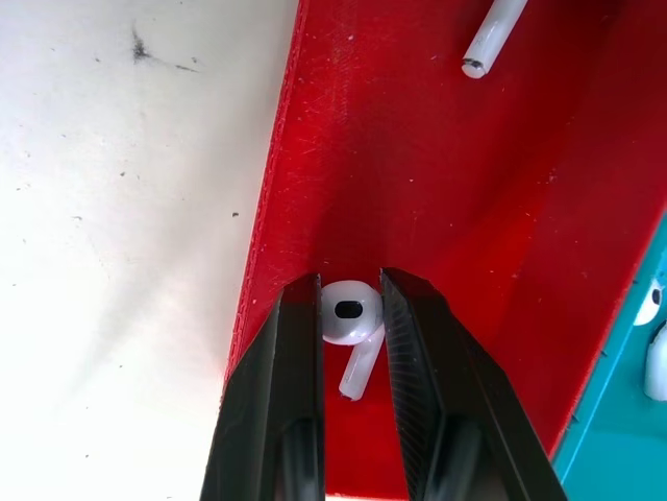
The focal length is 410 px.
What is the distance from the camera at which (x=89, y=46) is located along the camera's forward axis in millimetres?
92

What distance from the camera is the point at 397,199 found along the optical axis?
10.5 centimetres

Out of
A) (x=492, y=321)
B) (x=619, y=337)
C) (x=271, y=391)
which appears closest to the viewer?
(x=271, y=391)

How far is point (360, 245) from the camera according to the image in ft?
0.348

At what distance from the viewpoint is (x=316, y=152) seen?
9.8 centimetres

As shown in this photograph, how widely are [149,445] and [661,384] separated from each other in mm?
156

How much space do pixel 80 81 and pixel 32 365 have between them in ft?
0.240

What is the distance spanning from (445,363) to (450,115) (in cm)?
6.3

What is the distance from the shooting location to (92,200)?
101 mm

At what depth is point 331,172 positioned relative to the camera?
3.94 inches

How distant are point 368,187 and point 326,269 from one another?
0.076 feet

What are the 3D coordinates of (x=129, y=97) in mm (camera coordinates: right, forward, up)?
(-45, 96, 36)

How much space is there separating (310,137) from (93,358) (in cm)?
8.1

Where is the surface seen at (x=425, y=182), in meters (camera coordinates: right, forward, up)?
(0.025, 0.105, 0.017)

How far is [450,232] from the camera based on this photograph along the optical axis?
0.358 feet

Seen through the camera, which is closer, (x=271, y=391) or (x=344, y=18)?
(x=271, y=391)

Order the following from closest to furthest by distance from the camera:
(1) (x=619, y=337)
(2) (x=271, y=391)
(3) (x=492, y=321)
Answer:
(2) (x=271, y=391)
(1) (x=619, y=337)
(3) (x=492, y=321)

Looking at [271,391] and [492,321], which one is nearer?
[271,391]

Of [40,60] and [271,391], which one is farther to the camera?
[40,60]

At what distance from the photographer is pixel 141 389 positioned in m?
0.114

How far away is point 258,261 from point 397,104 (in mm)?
51

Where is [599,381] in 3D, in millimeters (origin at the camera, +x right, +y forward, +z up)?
(59, 87, -28)

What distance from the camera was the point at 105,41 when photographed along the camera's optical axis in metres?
0.092
